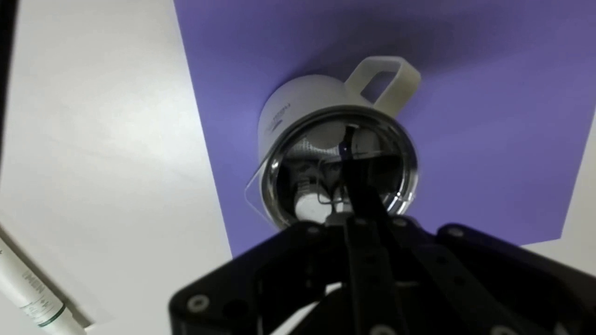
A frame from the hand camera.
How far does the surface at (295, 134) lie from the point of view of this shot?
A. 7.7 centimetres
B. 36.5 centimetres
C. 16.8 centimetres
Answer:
C
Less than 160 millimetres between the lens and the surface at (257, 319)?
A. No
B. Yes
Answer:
B
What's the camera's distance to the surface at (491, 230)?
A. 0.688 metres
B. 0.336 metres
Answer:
B
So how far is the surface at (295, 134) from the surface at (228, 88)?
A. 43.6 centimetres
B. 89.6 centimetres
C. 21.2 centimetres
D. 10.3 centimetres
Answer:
D
